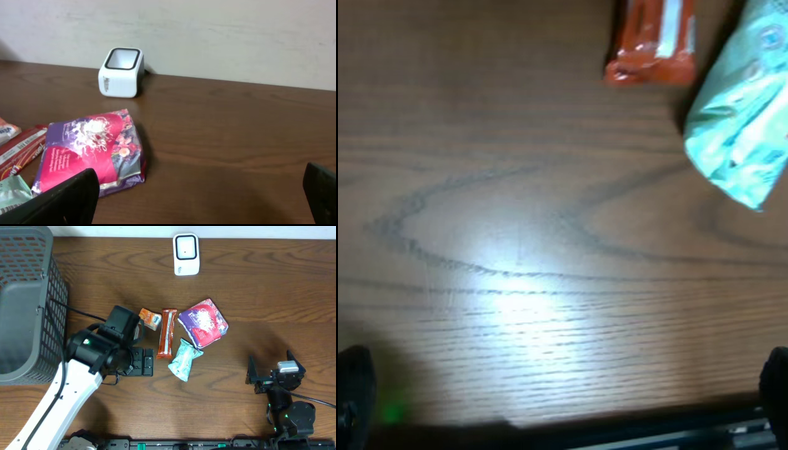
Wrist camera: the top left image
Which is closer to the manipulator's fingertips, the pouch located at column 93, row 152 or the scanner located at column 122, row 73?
pouch
